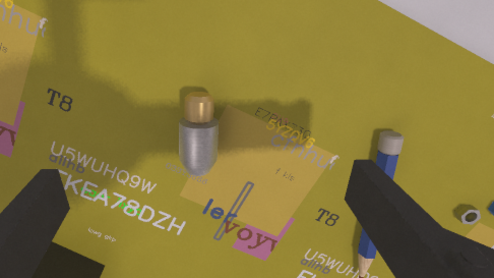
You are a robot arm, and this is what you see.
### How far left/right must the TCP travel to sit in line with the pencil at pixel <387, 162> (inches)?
That's 3.7 inches to the right.

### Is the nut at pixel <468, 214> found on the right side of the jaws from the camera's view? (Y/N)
Y

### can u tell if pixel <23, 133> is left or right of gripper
From what I can see, left.

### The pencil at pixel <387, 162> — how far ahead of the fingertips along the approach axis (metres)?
About 0.035 metres.

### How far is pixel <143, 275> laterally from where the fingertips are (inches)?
Roughly 1.6 inches to the left for pixel <143, 275>.

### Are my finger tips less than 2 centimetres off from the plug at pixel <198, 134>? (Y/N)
N

